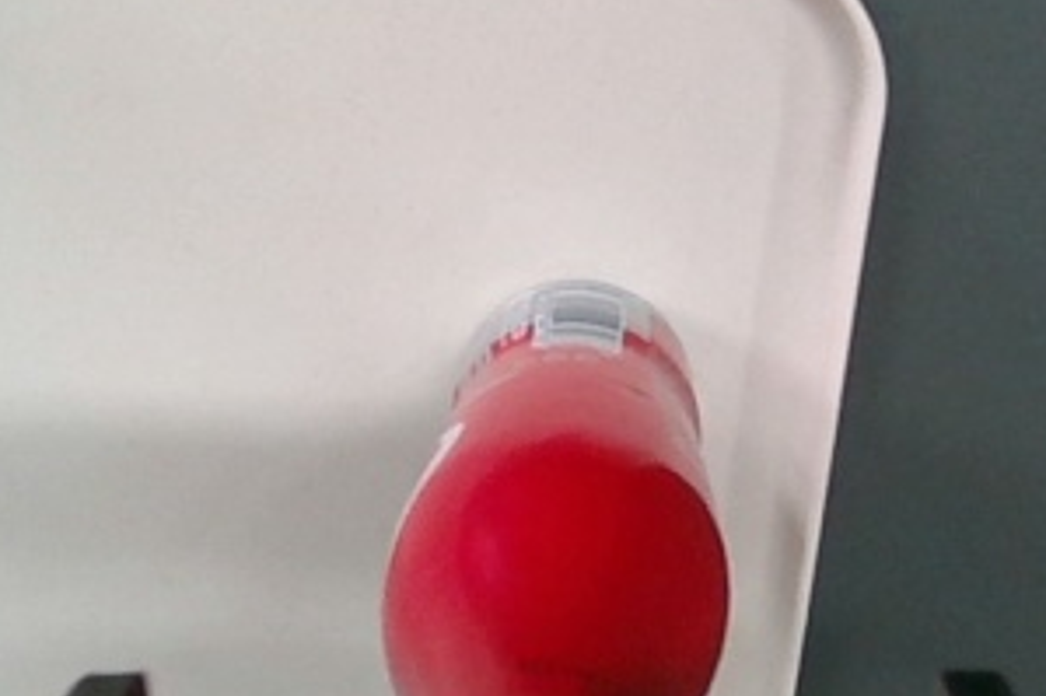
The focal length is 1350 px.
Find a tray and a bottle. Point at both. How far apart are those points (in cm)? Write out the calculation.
Tray: at (5, 236), depth: about 29.0 cm
Bottle: at (554, 610), depth: about 17.1 cm
Gap in the image plane: about 13.3 cm
Depth gap = 29.0 - 17.1 = 11.9 cm
Total distance = sqrt(gap in the image plane^2 + depth gap^2) = sqrt(13.3^2 + 11.9^2) = 17.8 cm
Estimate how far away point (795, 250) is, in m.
0.296
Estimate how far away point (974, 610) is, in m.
0.311
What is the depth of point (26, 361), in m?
0.294
